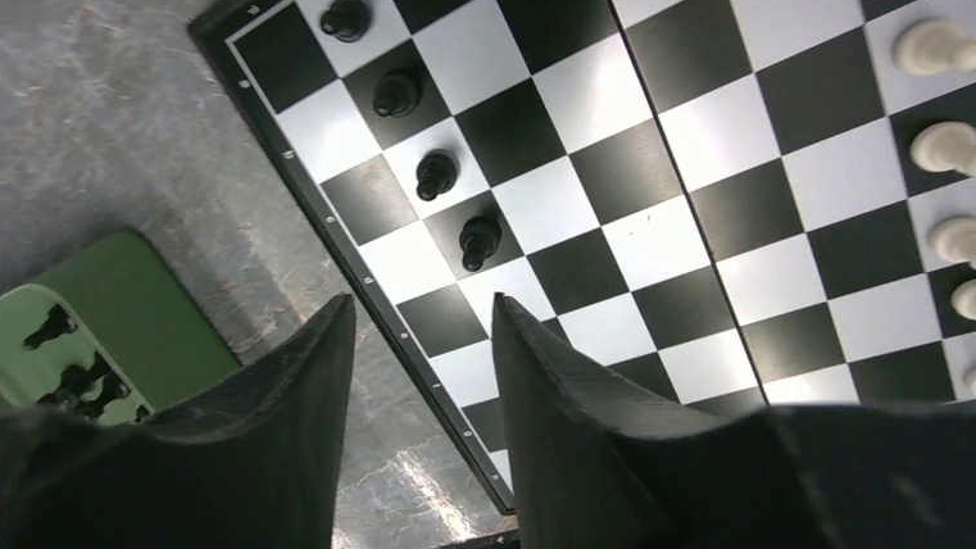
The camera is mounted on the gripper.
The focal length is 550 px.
Question: Comparing the black pawn seen at (479, 240) with the board seen at (671, 107), which one lies closer to the fingertips of the gripper?
Answer: the black pawn

Question: Taking the small pawn seen at (936, 48) as the fixed target, in which direction, right or left, must the board seen at (671, 107) travel within the frame?
Answer: right

Question: Tell me if the small pawn seen at (936, 48) is up or down from the black pawn seen at (479, 240) in this photo.
Answer: up

Question: Would the fingertips stop short of being level with the small pawn seen at (936, 48) if the gripper moved 2in the way it points? Return a boolean.
Answer: true

